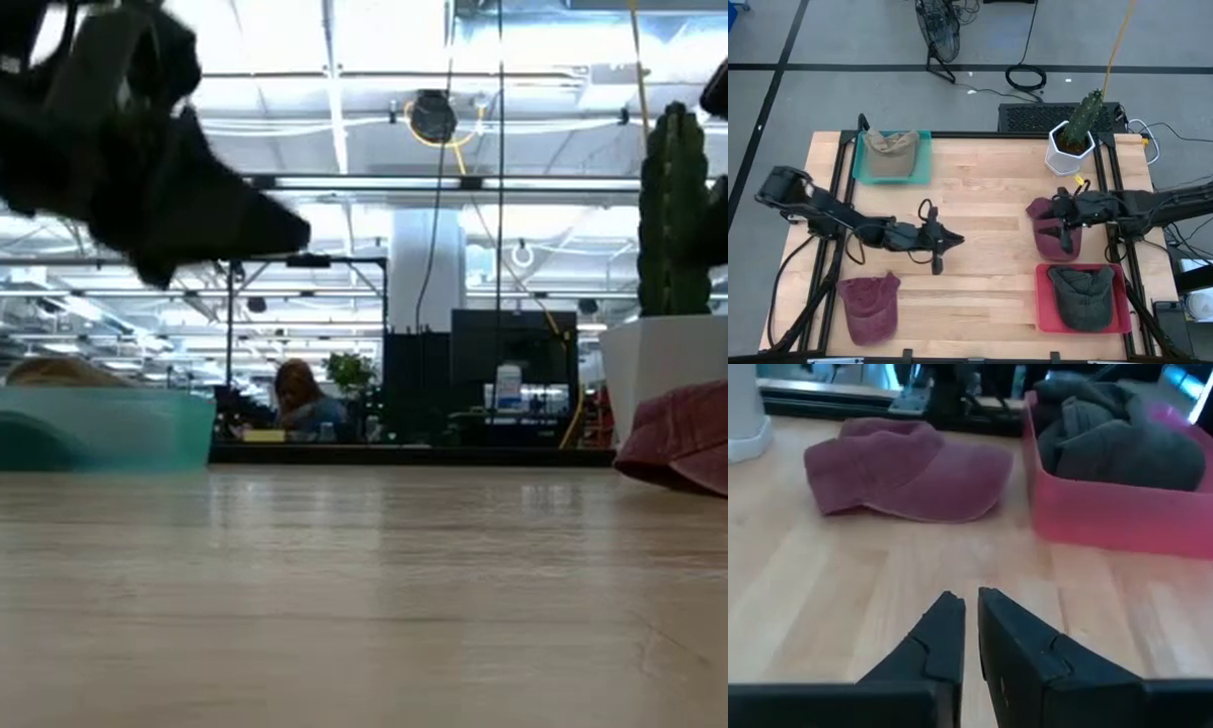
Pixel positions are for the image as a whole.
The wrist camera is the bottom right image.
Question: I'd like the real length of the maroon hat at pixel column 904, row 470, please. (in cm)
Answer: About 19.3 cm.

Question: What's the z-distance of the maroon hat at pixel column 904, row 470 from the camera, in cm?
Answer: About 36.1 cm.

